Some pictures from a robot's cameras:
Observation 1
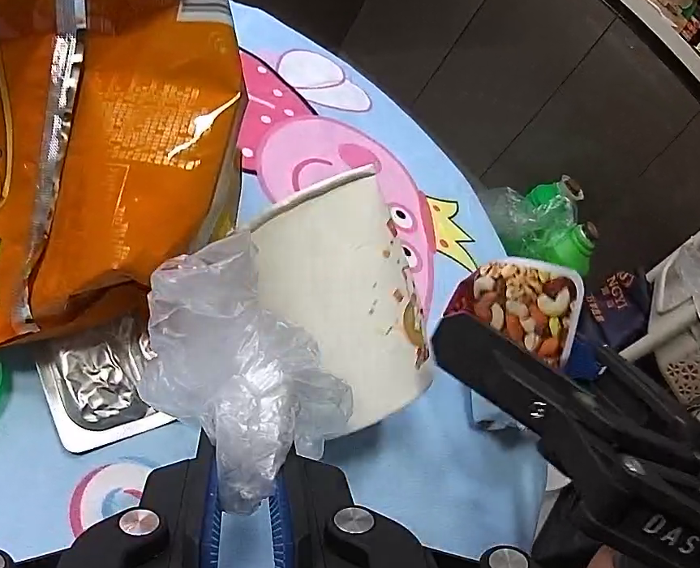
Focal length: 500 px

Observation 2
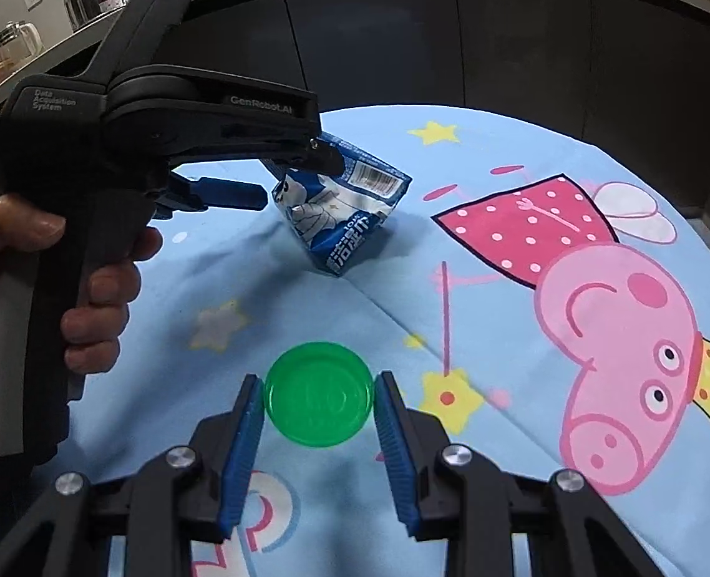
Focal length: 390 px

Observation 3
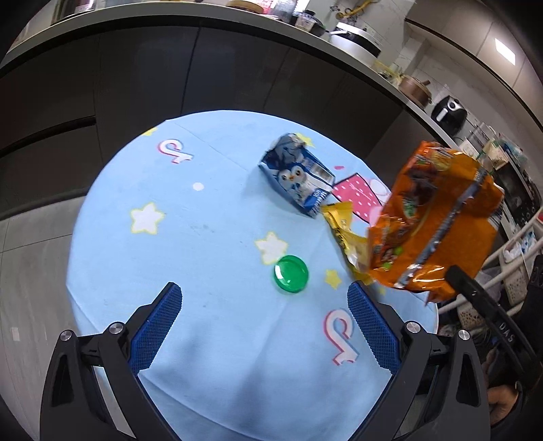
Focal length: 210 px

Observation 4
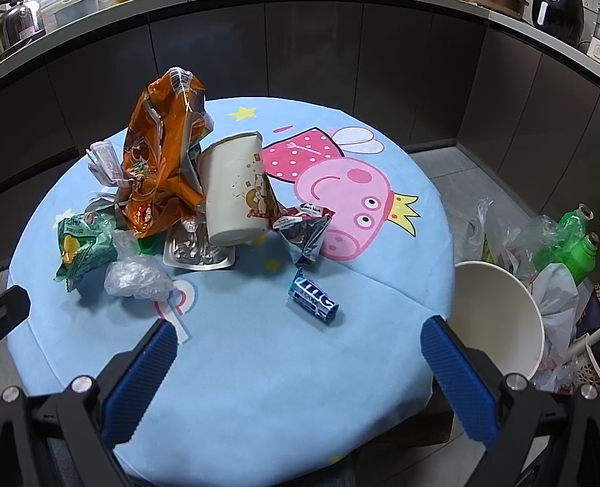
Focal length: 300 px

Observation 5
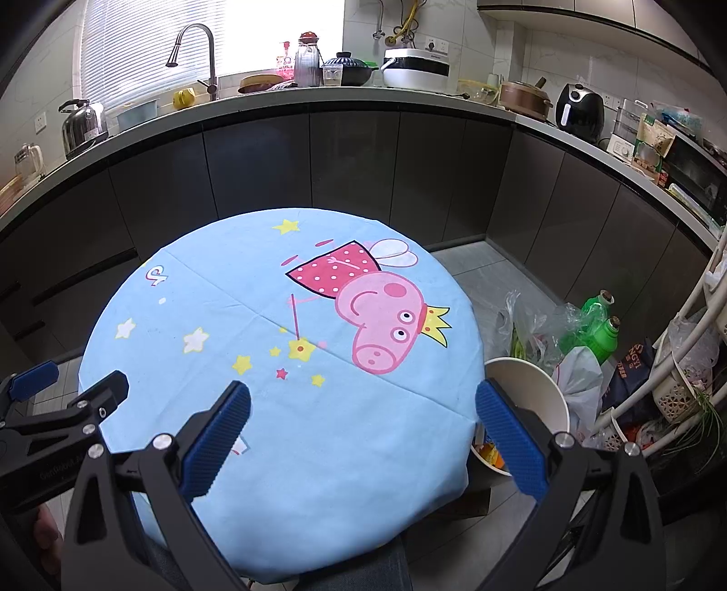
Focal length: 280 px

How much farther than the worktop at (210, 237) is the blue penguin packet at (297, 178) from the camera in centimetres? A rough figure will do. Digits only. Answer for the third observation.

4

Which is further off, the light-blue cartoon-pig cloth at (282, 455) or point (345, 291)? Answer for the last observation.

point (345, 291)

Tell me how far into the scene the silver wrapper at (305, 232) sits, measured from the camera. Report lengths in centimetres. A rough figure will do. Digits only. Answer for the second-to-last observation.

24

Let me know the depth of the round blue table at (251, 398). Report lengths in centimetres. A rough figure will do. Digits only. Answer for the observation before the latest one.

19

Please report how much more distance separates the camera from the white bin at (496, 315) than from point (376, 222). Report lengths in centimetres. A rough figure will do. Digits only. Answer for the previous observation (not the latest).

11

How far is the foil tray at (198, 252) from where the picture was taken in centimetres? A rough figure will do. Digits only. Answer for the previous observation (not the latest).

26

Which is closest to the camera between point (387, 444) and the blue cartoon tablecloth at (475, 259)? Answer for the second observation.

point (387, 444)

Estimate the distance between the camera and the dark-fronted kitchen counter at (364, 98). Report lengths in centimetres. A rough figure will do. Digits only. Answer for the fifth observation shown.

75

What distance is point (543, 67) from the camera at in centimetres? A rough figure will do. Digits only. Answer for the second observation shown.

69

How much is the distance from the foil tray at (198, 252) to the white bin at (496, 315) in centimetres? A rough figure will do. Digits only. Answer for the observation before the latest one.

45

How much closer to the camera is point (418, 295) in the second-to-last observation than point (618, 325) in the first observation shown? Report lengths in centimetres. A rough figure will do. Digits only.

71

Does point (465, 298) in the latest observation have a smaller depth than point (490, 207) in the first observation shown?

yes

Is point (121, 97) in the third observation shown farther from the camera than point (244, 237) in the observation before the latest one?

yes

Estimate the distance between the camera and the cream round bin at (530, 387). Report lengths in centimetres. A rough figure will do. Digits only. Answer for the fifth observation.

40

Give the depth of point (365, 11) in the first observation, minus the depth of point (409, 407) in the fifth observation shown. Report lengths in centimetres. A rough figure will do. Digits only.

117

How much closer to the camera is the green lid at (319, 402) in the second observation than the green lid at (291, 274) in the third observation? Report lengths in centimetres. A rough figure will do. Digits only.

8

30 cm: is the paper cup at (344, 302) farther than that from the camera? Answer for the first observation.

no

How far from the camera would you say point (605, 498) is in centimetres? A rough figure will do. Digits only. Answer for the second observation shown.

12

